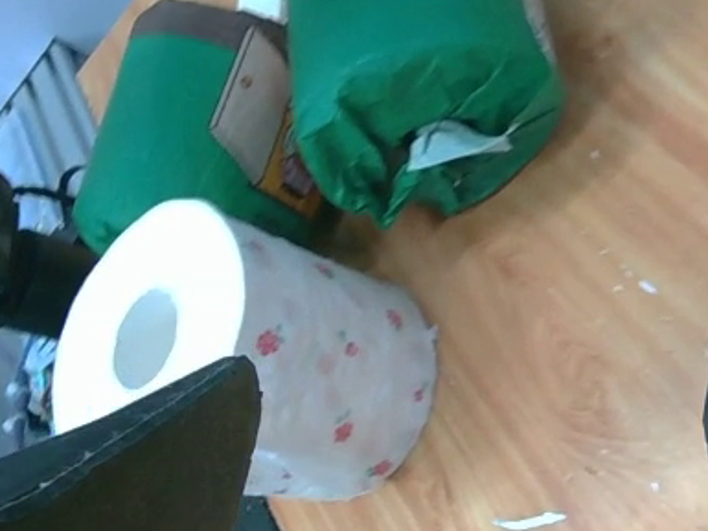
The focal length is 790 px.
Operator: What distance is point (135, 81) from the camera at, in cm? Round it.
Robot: approx. 40 centimeters
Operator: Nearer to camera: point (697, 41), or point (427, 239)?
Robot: point (697, 41)
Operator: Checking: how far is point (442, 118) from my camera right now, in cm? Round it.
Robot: approx. 33 centimeters
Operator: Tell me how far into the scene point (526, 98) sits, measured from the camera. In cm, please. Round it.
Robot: approx. 32 centimeters
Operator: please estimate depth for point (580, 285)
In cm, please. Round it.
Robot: approx. 33 centimeters
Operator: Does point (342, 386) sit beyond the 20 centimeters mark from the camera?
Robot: yes
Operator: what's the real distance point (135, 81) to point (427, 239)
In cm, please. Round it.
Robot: approx. 16 centimeters
